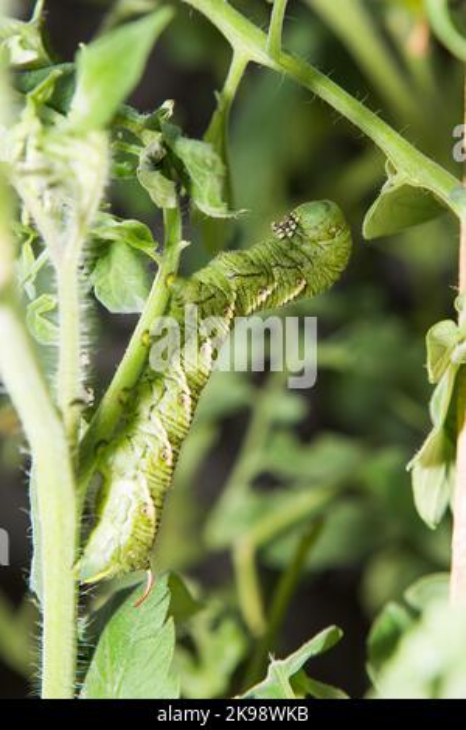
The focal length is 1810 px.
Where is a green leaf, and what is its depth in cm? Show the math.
Location: (437, 455)
Opposite edges: (429, 525), (449, 365)
Size in the image = sqrt((449 - 429)**2 + (525 - 365)**2) = 161 px
True size ~ 2.6 cm
Distance = focal length * true size / size in the image = 1810 * 2.6 / 161 = 29.2 cm
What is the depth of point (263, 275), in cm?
30.3
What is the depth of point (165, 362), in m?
0.281
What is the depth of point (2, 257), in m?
0.221
